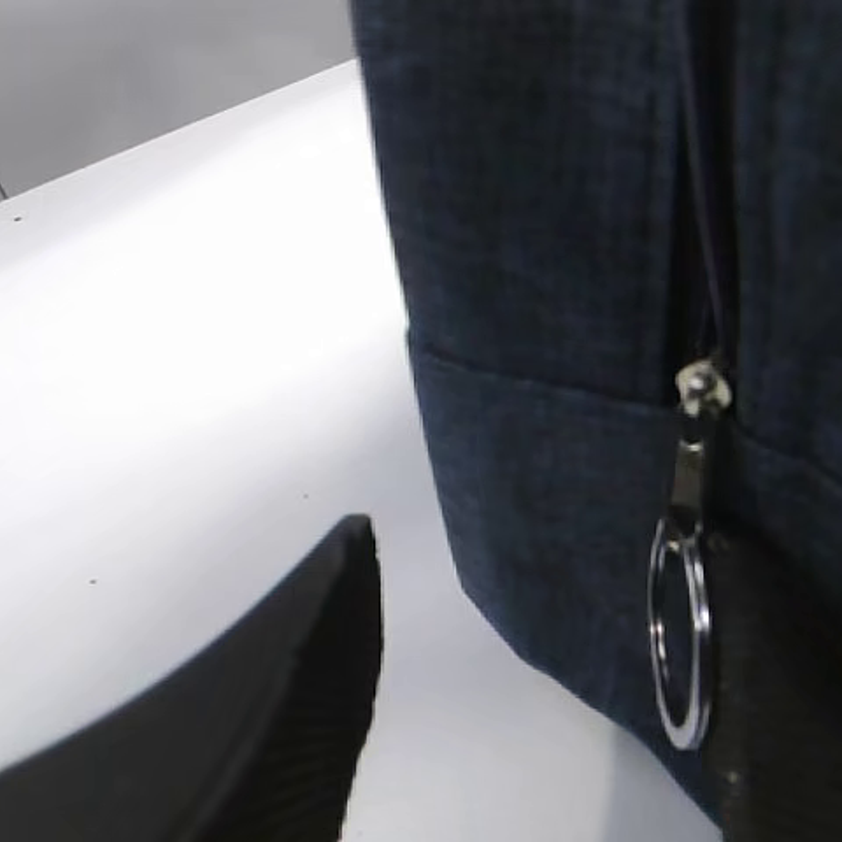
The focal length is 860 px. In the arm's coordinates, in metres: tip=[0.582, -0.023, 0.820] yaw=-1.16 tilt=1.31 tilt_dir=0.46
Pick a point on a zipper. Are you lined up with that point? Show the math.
Zipper: pixel (702, 381)
Where the gripper would land if lowered straight down: (590, 823)
Offset right in the image ≈ 0.025 m
Offset up in the image ≈ 0.001 m
Image right, in the arm's axes = (cos(yaw), sin(yaw)) = (cos(-1.16), sin(-1.16)) = (0.399, -0.917)
Image up, in the arm's axes = (-sin(yaw), cos(yaw)) = (0.917, 0.399)
Move = offset right · image right + offset up · image up = 0.025 · (0.399, -0.917) + 0.001 · (0.917, 0.399) = (0.011, -0.023) m
Goal = tip + move = (0.582, -0.023) + (0.011, -0.023) = (0.593, -0.046) m
Distance to move = √(0.011² + (-0.023)²) = 0.025 m
Lined up (within 0.02 m)? 0.025 ≥ 0.02, so no
